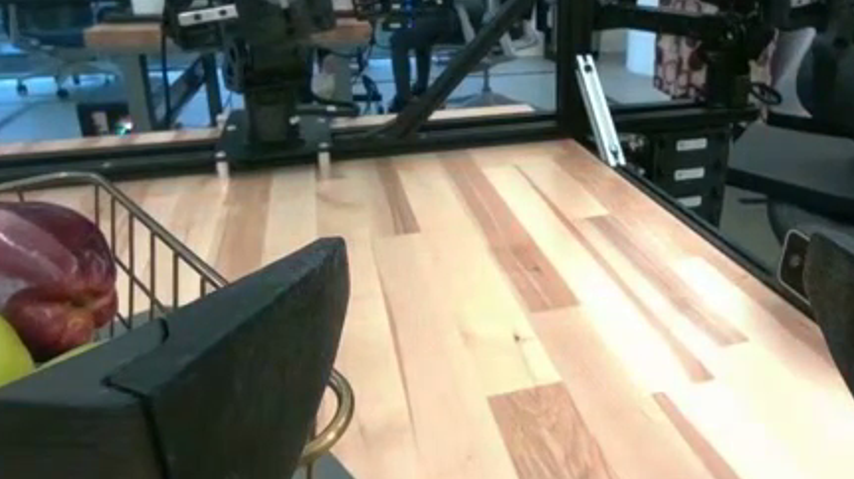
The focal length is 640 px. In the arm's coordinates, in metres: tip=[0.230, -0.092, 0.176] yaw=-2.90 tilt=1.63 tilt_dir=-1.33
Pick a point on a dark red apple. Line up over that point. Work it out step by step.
Dark red apple: at (16, 256)
Where the gripper would land: below the picture
Error right in the picture ~ -0.228 m
Error up in the picture ~ 0.151 m
Picture right, in the arm's axes = (cos(yaw), sin(yaw)) = (cos(-2.90), sin(-2.90)) = (-0.971, -0.239)
Picture up, in the arm's axes = (-sin(yaw), cos(yaw)) = (0.239, -0.971)
Move = error right * picture right + error up * picture up = -0.228 * (-0.971, -0.239) + 0.151 * (0.239, -0.971) = (0.257, -0.092) m
Goal = tip + move = (0.230, -0.092) + (0.257, -0.092) = (0.487, -0.184) m
Length of the move = sqrt(0.257**2 + (-0.092)**2) = 0.273 m
Lined up already (within 0.02 m)? 0.273 >= 0.02, so no
